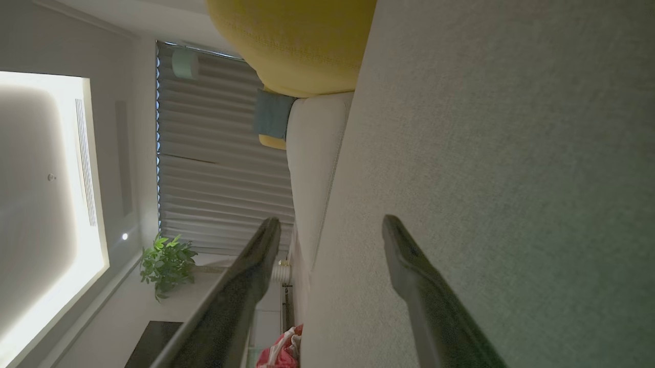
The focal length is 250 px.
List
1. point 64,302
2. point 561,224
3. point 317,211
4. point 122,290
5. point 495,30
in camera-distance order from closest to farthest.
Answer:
point 561,224, point 495,30, point 317,211, point 64,302, point 122,290

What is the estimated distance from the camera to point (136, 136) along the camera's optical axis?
346.3cm

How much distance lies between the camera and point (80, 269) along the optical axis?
2.743 m

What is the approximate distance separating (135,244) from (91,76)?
249.6 centimetres

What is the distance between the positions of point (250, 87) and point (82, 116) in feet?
6.253

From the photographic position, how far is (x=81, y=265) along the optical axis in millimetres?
2779

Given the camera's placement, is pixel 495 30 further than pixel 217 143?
No

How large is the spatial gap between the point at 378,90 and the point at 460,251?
0.679 ft

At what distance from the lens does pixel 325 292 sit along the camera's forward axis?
1.240 feet

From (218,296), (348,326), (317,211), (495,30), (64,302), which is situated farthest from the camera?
(64,302)

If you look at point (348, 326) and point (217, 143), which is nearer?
point (348, 326)

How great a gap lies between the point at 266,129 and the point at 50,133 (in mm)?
1989

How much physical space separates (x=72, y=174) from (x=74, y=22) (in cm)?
145.7

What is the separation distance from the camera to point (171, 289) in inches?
130.31

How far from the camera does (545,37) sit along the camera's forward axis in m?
0.108

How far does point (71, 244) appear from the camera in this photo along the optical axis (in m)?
2.639

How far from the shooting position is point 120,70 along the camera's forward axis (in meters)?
2.935

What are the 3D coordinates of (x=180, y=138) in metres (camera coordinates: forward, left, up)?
(3.583, 2.114, 0.950)

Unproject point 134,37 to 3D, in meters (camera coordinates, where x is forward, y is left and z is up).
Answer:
(3.030, 2.422, 2.093)

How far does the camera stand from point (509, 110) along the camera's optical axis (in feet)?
0.405

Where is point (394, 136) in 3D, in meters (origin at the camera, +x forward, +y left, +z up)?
(0.227, -0.061, 0.062)

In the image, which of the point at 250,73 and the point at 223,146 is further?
the point at 223,146

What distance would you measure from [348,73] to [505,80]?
486mm
